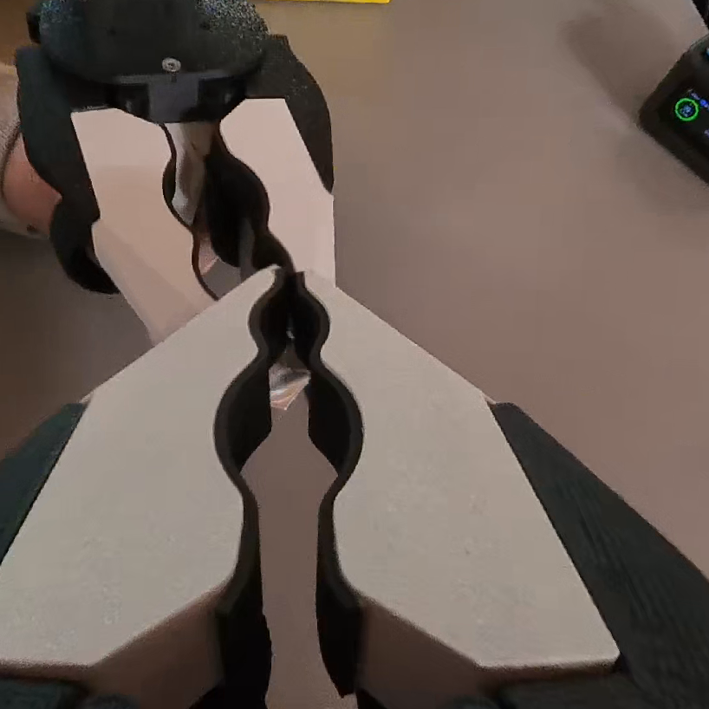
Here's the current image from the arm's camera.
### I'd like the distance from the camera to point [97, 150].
Depth: 18.8 cm.

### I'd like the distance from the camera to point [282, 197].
Depth: 19.7 cm.

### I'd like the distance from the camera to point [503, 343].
Depth: 33.3 cm.

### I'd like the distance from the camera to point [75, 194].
Depth: 17.9 cm.

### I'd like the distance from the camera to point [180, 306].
Depth: 17.2 cm.

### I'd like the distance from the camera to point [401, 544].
Depth: 7.7 cm.

